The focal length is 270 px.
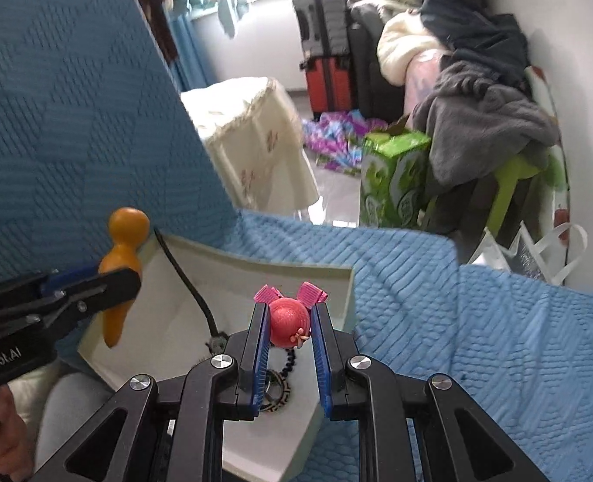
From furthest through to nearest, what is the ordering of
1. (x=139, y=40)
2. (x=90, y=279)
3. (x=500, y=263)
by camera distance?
(x=500, y=263) > (x=139, y=40) > (x=90, y=279)

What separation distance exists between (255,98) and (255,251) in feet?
1.260

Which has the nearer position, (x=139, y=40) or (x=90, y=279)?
(x=90, y=279)

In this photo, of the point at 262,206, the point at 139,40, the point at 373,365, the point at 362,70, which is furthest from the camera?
the point at 362,70

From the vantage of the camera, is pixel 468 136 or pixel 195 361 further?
pixel 468 136

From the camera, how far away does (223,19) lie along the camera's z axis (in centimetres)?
108.6

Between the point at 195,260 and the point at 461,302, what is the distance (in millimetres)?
318

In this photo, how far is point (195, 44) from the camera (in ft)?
5.385

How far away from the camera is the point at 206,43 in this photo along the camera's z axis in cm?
170.2

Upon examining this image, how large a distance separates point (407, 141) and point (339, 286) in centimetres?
58.5

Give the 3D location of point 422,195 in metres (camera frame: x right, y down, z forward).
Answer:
(0.415, -0.149, 0.806)

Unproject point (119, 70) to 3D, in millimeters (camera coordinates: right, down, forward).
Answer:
(-203, -199, 212)

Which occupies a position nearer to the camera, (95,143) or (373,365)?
(373,365)

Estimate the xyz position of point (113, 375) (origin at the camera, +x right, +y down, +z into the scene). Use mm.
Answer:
(-194, 144, 210)

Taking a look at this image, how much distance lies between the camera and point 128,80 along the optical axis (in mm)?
227

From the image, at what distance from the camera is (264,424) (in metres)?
0.227

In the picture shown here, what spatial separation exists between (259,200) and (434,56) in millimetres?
714

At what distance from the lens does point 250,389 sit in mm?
67

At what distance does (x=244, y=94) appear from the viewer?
54.8 cm

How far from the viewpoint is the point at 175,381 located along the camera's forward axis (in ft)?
0.227

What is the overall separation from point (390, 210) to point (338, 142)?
581mm

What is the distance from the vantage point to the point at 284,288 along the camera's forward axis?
10.22 inches

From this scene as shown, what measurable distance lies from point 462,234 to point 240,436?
35.48 inches
